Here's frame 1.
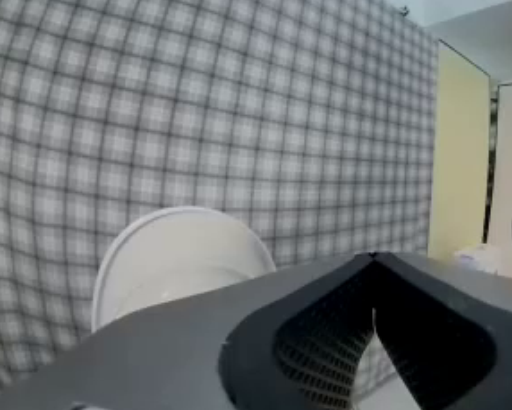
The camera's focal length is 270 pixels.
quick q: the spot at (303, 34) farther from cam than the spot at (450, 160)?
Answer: No.
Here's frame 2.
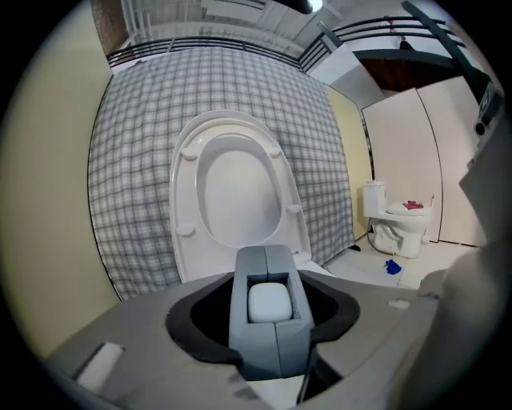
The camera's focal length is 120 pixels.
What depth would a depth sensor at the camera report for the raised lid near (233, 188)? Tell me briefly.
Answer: Approximately 35.7 cm.
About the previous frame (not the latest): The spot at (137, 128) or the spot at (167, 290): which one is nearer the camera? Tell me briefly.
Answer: The spot at (167, 290), it seems.
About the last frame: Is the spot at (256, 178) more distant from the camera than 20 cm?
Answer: Yes.
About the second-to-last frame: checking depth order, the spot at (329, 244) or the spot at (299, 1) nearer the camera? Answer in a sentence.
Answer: That would be the spot at (299, 1).
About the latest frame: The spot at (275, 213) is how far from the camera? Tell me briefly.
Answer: Roughly 36.8 cm.
